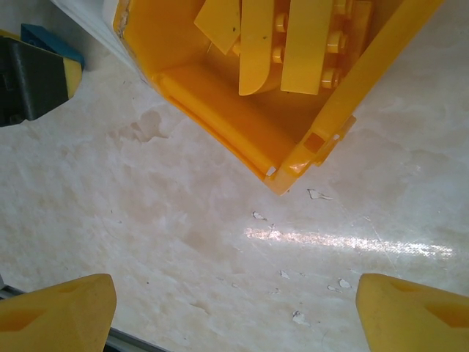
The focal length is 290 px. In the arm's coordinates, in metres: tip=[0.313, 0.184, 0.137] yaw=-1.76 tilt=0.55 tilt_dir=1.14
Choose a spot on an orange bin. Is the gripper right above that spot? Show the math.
Orange bin: at (219, 110)
Where the gripper would land: (329, 179)
Error right in the image ≈ -0.062 m
Error up in the image ≈ 0.047 m
Image right, in the arm's axes = (cos(yaw), sin(yaw)) = (cos(-1.76), sin(-1.76)) = (-0.188, -0.982)
Image up, in the arm's axes = (-sin(yaw), cos(yaw)) = (0.982, -0.188)
Move = error right · image right + error up · image up = -0.062 · (-0.188, -0.982) + 0.047 · (0.982, -0.188) = (0.058, 0.052) m
New position = tip + move = (0.313, 0.184) + (0.058, 0.052) = (0.371, 0.236) m
Distance to move = √(0.058² + 0.052²) = 0.078 m
Lined up (within 0.02 m)? 0.078 ≥ 0.02, so no
